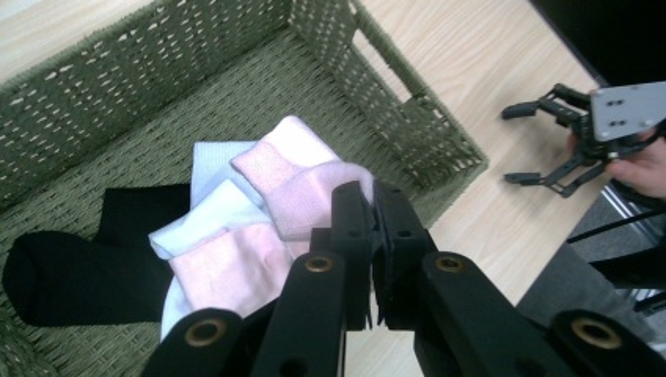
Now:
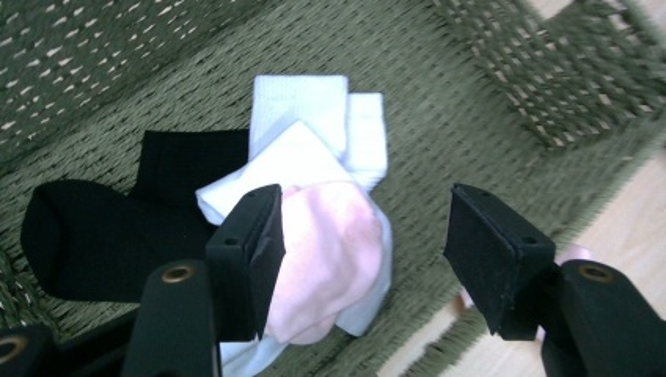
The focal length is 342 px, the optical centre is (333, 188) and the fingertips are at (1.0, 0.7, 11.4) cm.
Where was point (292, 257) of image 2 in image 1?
[222, 281]
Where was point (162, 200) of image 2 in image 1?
[120, 243]
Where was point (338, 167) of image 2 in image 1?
[258, 211]
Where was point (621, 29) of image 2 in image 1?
[439, 117]
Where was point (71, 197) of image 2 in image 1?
[44, 245]
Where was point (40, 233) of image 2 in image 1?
[18, 275]
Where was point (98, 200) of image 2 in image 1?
[67, 246]
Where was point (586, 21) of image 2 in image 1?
[420, 110]
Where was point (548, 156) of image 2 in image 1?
[422, 192]
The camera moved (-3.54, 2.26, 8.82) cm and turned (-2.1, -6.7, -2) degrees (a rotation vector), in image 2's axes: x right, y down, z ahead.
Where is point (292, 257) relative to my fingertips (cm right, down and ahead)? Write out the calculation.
Match in image 1: (222, 281)
Lens distortion: small
With the camera's turn undone = (222, 281) rotated by (2.1, 6.7, 2) degrees = (263, 262)
Disparity in x = 263 − 292 = -29 px
Pixels from centre = 263 − 333 = -70 px
Depth = (focal length × move right − pixels from centre × move ahead) ÷ disparity = (342 × (-3.54) − (-70) × 8.82) ÷ (-29) = (-1210.68 − (-617.4)) ÷ (-29) = -593.28 ÷ (-29) = 20.5 cm
Right of the camera = (x − centre x) × depth ÷ focal length = (292 − 333) × 20.5 ÷ 342 = -2.5 cm
Down from the camera = (y − centre y) × depth ÷ focal length = (257 − 188) × 20.5 ÷ 342 = 4.1 cm
From the fingertips = (right, down, depth) − fingertips = (-2.5, 4.1, 20.5) − (1.0, 0.7, 11.4) = (-3.5, 3.4, 9.1) cm
Is that point where the fingertips would close? no
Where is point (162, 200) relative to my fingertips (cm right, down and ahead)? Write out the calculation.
Match in image 1: (120, 243)
Lens distortion: small
With the camera's turn undone = (120, 243) rotated by (2.1, 6.7, 2) degrees = (171, 221)
Disparity in y = 221 − 200 = 21 px
Pixels from centre = 221 − 188 = 33 px
Depth = (focal length × move down − pixels from centre × move ahead) ÷ disparity = (342 × 2.26 − 33 × 8.82) ÷ 21 = (772.92 − 291.06) ÷ 21 = 481.86 ÷ 21 = 22.9 cm
Right of the camera = (x − centre x) × depth ÷ focal length = (162 − 333) × 22.9 ÷ 342 = -11.4 cm
Down from the camera = (y − centre y) × depth ÷ focal length = (200 − 188) × 22.9 ÷ 342 = 0.8 cm
From the fingertips = (right, down, depth) − fingertips = (-11.4, 0.8, 22.9) − (1.0, 0.7, 11.4) = (-12.4, 0.1, 11.5) cm
Is that point where the fingertips would close? no
